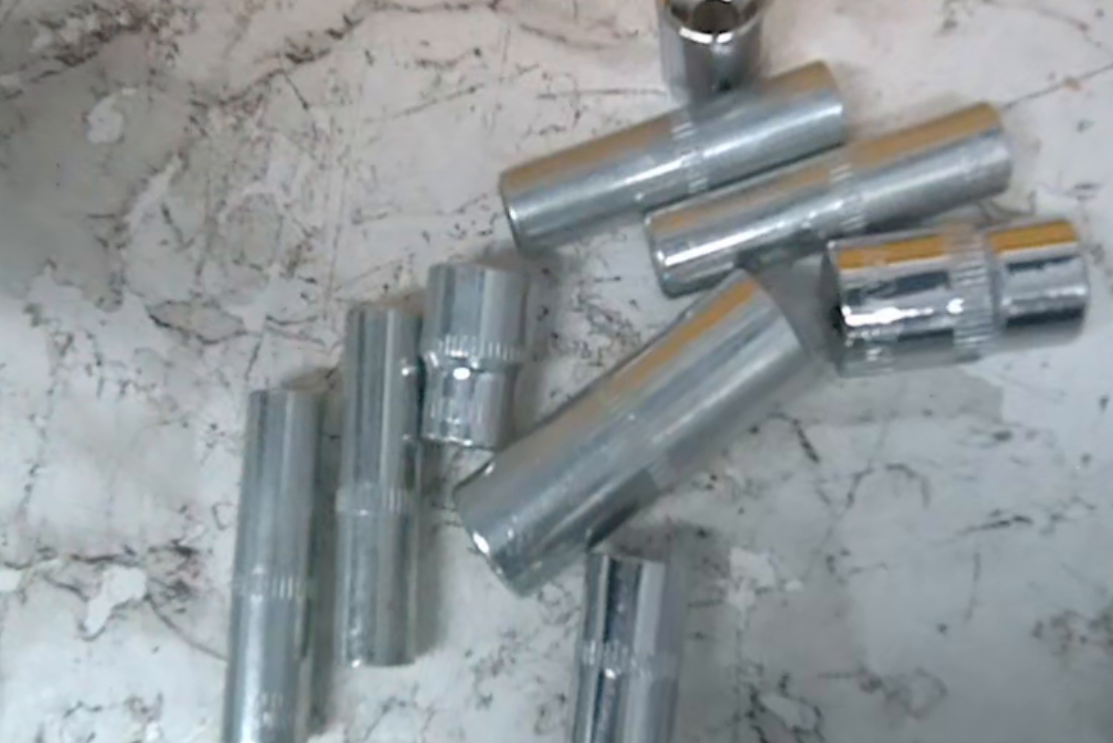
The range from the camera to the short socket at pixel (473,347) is 0.14 m.
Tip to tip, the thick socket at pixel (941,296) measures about 0.03 m.
